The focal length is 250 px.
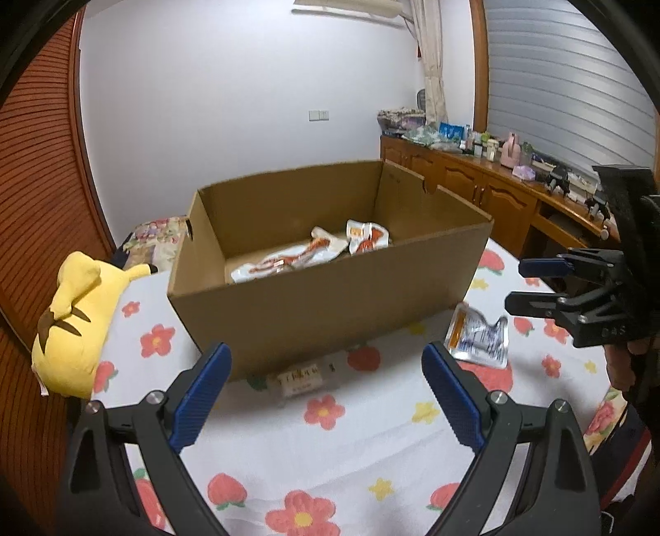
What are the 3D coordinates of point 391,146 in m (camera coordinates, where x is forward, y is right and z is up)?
(1.956, 0.550, 1.104)

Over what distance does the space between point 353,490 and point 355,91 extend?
7.665ft

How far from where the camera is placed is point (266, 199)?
36.5 centimetres

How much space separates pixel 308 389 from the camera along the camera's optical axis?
0.702 ft

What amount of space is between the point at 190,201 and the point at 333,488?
2.113 meters

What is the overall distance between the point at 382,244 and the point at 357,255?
0.215m

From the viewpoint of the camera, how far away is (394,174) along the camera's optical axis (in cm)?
36.7

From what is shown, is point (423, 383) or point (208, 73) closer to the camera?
point (423, 383)

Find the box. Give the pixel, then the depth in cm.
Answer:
[330, 285], 18.9 cm

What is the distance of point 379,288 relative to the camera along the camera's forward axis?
213mm

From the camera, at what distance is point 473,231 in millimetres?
215

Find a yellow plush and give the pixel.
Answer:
(78, 322)

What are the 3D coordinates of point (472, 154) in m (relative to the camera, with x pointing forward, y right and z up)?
(1.447, 1.033, 0.852)

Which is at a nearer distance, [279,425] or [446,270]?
[279,425]

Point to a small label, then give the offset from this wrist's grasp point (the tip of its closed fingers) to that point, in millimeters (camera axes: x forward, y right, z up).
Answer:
(299, 377), offset (87, -25, -60)

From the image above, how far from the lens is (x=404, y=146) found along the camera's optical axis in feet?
5.864

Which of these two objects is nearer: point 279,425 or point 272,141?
point 279,425

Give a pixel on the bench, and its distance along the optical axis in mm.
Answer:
(330, 454), 172 mm

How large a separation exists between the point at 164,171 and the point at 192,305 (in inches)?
78.03

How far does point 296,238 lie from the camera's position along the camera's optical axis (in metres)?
0.420

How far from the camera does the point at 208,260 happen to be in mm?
283
